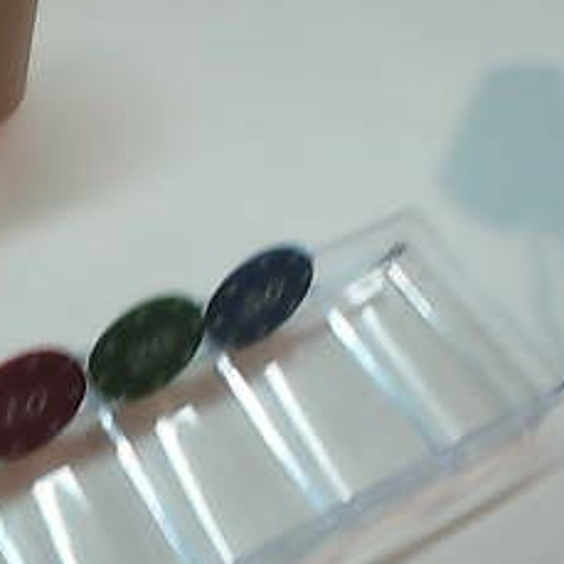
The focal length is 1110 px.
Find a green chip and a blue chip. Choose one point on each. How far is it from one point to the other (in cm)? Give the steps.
Green chip: at (156, 338), depth ≈ 31.9 cm
Blue chip: at (264, 289), depth ≈ 33.4 cm
Gap across the image ≈ 3.5 cm
Depth gap = 33.4 - 31.9 = 1.5 cm
Distance = √(gap across the image² + depth gap²) = √(3.5² + 1.5²) = 3.8 cm
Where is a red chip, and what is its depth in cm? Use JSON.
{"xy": [30, 397], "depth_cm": 30.6}
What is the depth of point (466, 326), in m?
0.365
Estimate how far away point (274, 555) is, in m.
0.310
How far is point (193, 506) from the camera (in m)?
0.317
